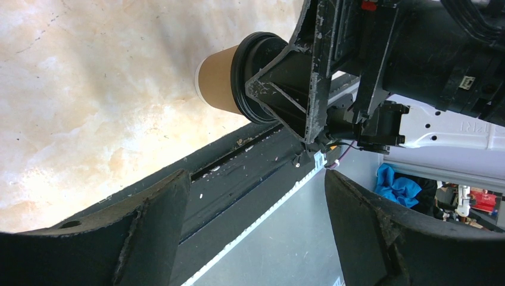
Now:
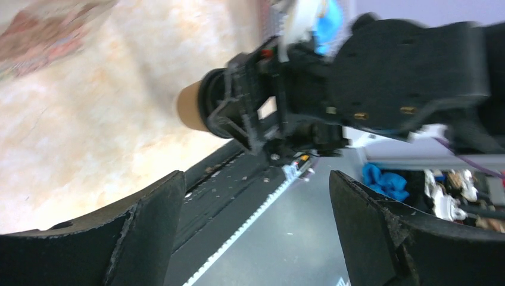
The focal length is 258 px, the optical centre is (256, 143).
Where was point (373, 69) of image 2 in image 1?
out of view
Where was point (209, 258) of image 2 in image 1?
[226, 245]
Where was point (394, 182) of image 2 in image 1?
[408, 188]
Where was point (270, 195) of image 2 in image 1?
[296, 182]
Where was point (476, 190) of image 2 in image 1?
[469, 207]
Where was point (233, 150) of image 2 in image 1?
[267, 125]
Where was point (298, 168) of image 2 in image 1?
[325, 157]
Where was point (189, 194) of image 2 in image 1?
[217, 168]
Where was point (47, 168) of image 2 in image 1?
[51, 102]
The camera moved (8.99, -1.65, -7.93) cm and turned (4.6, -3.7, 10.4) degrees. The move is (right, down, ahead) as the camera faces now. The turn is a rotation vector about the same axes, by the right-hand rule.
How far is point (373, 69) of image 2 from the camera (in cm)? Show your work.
In image 1: out of view, so can't triangulate
Depth ≈ 13.3 cm
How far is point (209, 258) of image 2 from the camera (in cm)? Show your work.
In image 1: (226, 245)
Lens distortion: small
Corrected for the turn = (226, 245) rotated by (-4.6, 3.7, -10.4) degrees = (263, 272)
Parallax in x = 263 − 209 = 54 px
Pixels from centre = 263 − 256 = 7 px
Depth = (focal length × move right − pixels from centre × move ahead) / parallax = (258 × 8.99 − 7 × (-7.93)) / 54 = (2319.42 − (-55.51)) / 54 = 2374.93 / 54 = 44.0 cm
